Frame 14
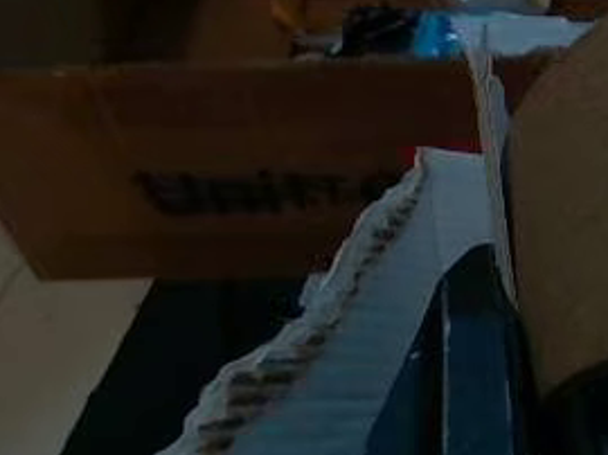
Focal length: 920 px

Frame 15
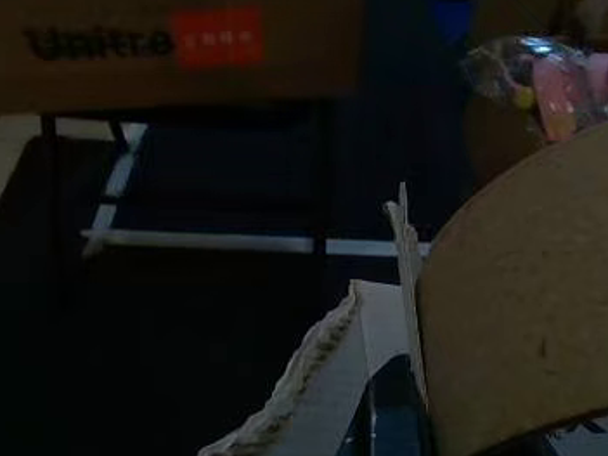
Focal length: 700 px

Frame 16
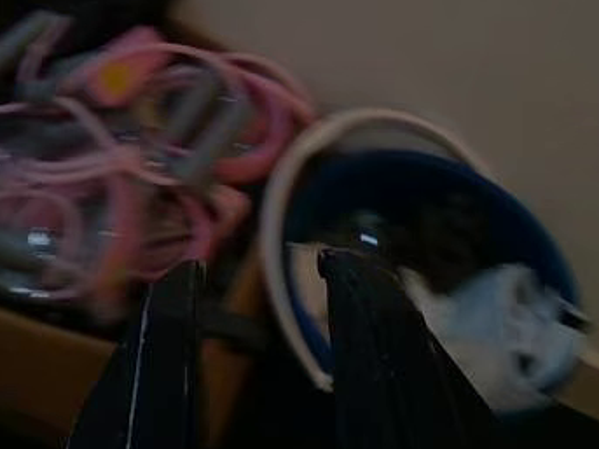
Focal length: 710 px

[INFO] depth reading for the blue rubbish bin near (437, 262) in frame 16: 72.4 centimeters.
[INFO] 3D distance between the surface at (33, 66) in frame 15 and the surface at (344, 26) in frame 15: 32.4 centimeters.
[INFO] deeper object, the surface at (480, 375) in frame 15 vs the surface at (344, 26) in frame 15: The surface at (344, 26) in frame 15.
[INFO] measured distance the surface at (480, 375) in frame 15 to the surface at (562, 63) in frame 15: 94.8 centimeters.
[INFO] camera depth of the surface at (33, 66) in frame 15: 76.2 centimeters.
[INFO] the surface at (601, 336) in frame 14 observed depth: 6.6 centimeters.
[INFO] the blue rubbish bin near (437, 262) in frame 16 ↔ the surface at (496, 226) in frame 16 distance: 7.7 centimeters.
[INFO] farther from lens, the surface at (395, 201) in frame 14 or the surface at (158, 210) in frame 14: The surface at (158, 210) in frame 14.
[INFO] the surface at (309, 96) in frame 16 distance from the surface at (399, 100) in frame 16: 9.9 centimeters.
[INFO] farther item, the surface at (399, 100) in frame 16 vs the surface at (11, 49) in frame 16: The surface at (399, 100) in frame 16.
